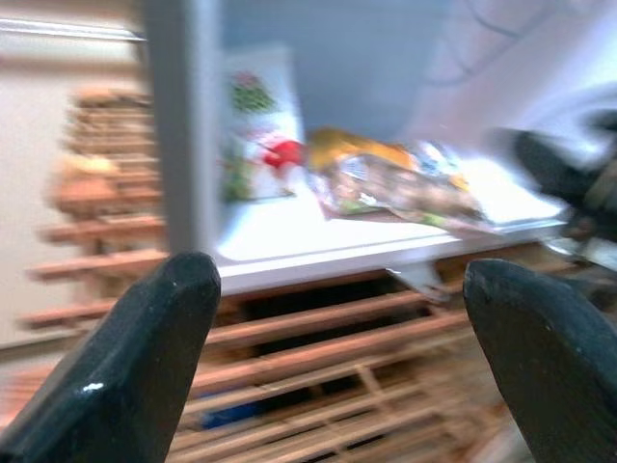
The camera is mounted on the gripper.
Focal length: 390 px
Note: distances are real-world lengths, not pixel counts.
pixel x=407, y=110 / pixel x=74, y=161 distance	390 millimetres.
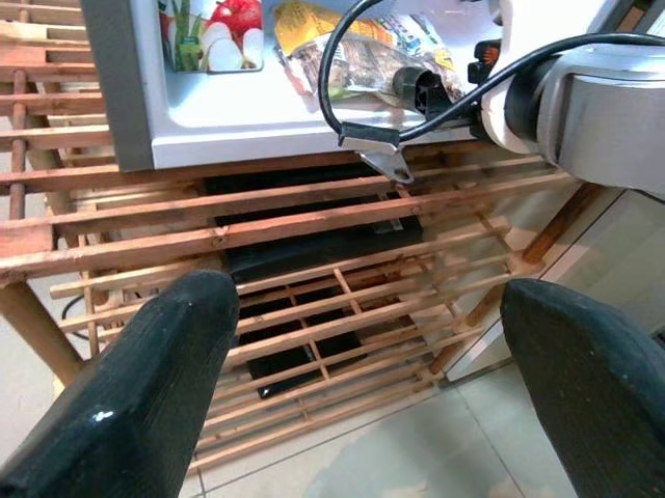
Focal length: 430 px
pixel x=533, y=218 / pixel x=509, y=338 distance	534 millimetres.
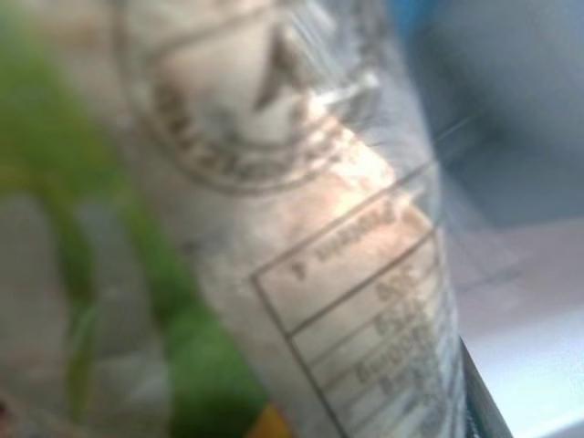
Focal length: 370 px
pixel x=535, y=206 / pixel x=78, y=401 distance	323 millimetres.
